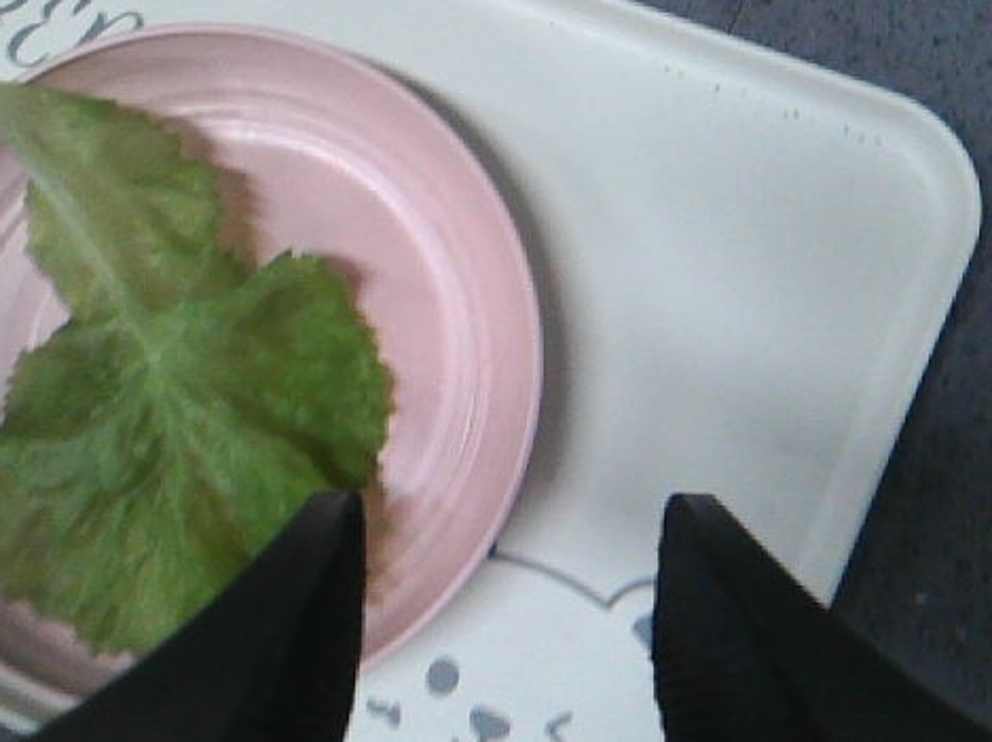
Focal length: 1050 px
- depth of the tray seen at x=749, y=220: 30.3 cm
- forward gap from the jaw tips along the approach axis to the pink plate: 20.8 cm
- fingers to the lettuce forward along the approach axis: 16.0 cm
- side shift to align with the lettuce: 8.1 cm left
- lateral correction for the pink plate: left
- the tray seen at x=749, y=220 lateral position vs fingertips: 7.1 cm right
